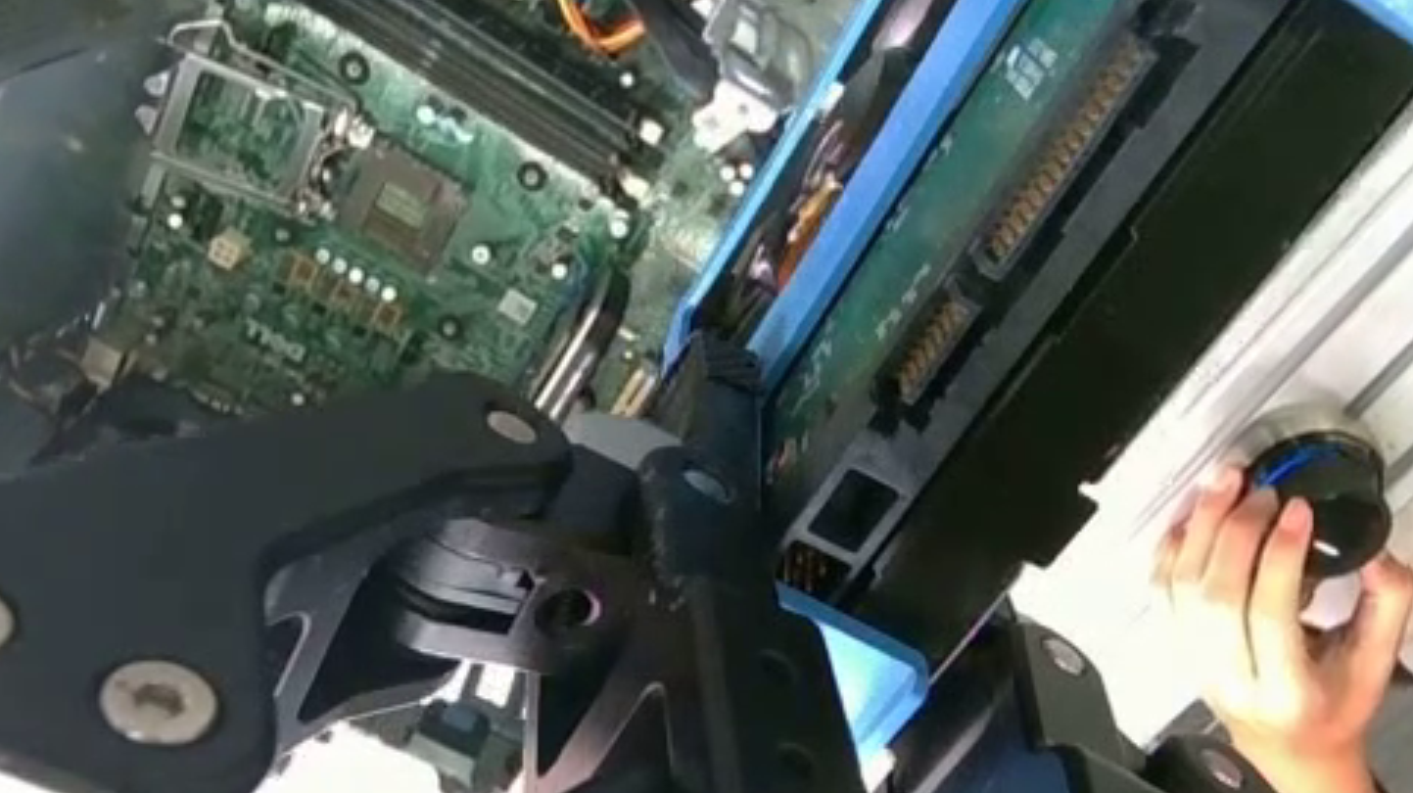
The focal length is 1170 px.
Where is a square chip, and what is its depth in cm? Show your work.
Location: (406, 207)
Edges: (355, 179), (450, 232)
Size in the image = sqrt((450 - 355)**2 + (232 - 179)**2) = 109 px
Actual size ~ 4.1 cm
Distance from the camera = focal length * actual size / size in the image = 1170 * 4.1 / 109 = 44.0 cm
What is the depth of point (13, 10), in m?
0.35
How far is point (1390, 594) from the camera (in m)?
0.51
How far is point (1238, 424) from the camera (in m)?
0.52
